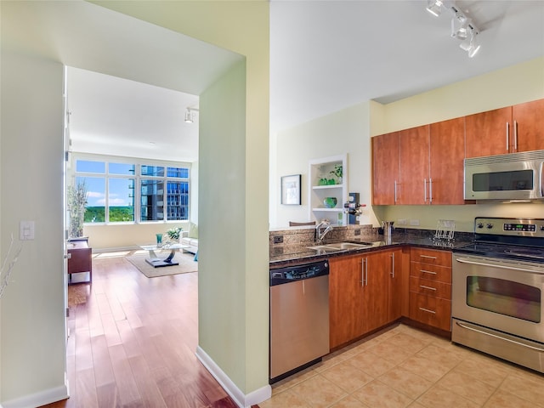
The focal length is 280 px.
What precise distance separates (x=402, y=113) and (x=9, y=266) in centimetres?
433

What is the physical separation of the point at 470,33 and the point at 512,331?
2446mm

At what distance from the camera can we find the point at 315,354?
2.26m

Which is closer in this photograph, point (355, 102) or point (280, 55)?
point (280, 55)

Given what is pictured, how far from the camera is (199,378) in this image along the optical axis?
7.09 feet

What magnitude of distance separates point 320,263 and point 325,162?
2588 mm

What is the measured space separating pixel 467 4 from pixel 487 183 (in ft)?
5.23

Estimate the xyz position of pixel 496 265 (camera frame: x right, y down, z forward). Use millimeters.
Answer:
(1939, 532, 2398)

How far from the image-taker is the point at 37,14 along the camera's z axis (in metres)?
1.44

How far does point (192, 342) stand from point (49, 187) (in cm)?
185

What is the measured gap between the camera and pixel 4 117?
5.67 ft

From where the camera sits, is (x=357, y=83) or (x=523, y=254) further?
(x=357, y=83)

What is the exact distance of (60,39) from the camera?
63.9 inches

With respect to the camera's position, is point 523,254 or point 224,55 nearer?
point 224,55

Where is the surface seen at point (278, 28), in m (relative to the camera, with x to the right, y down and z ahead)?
(0.05, -1.45, 2.30)

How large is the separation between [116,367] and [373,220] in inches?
130

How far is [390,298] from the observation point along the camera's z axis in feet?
9.68

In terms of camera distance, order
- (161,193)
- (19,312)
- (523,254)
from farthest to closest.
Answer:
(161,193) → (523,254) → (19,312)

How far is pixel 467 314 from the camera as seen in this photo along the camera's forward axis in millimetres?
2562

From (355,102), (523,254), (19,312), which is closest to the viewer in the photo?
(19,312)

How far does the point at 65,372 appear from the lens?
194cm

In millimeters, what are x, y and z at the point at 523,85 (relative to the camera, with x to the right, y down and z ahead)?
(2539, -1199, 2811)

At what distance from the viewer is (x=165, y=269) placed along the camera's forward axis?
5660 millimetres
